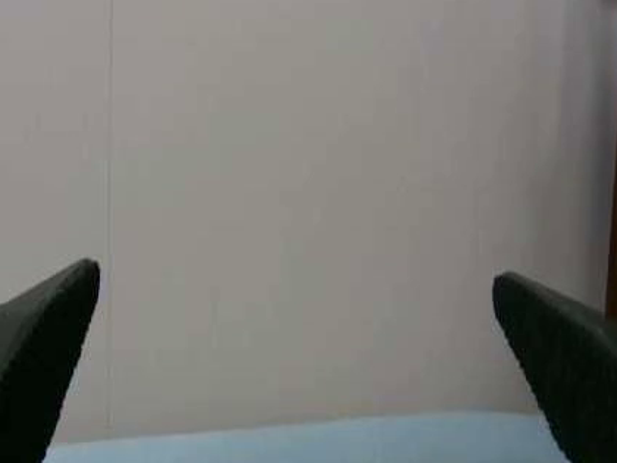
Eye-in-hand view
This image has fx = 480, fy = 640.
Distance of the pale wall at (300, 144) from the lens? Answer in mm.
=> 648 millimetres
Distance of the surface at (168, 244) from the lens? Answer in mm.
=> 585 millimetres
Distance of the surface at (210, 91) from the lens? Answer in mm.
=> 597 millimetres
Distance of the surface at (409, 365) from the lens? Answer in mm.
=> 727 millimetres
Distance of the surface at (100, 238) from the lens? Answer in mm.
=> 551 millimetres
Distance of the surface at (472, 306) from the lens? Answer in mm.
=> 763 millimetres
